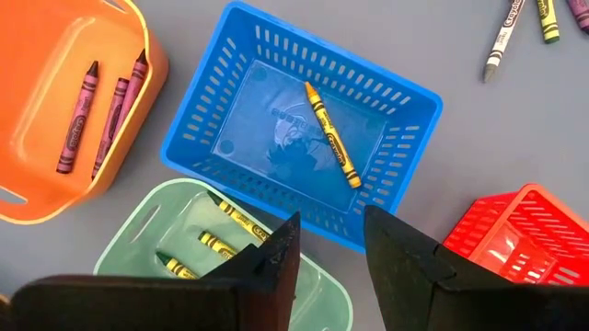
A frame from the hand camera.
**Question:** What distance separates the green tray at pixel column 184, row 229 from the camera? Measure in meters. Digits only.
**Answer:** 0.241

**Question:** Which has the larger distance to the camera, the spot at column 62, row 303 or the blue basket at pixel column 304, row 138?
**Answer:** blue basket at pixel column 304, row 138

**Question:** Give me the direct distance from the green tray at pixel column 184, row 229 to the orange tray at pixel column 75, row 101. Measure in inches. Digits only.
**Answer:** 5.3

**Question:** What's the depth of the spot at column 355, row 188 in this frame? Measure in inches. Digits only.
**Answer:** 9.6

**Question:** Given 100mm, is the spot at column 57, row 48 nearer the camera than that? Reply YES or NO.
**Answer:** NO

